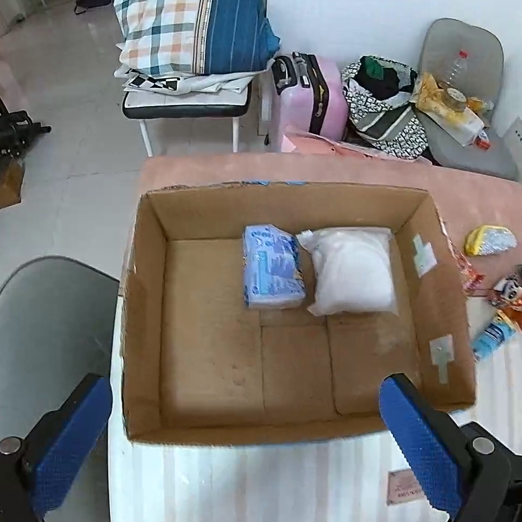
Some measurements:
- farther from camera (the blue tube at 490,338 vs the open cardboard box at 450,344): blue tube
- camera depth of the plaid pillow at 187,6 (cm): 73
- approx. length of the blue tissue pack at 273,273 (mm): 98
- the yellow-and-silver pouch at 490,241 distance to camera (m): 0.38
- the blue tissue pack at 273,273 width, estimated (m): 0.06
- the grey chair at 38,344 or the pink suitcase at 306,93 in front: grey chair
